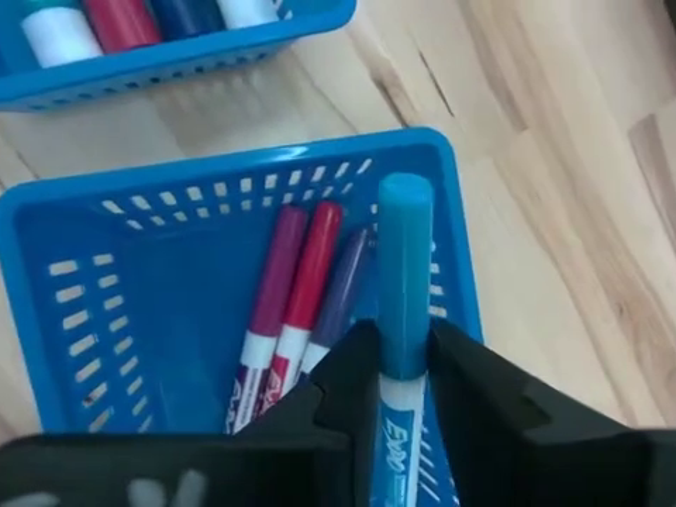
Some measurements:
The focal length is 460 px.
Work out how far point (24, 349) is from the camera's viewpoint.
~10.7 cm

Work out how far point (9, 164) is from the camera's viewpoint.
~15.4 cm

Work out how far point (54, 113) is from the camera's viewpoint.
~15.6 cm

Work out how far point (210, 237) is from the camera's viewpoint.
~16.7 cm

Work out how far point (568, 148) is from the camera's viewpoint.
~20.2 cm

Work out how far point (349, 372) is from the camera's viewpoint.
~7.7 cm

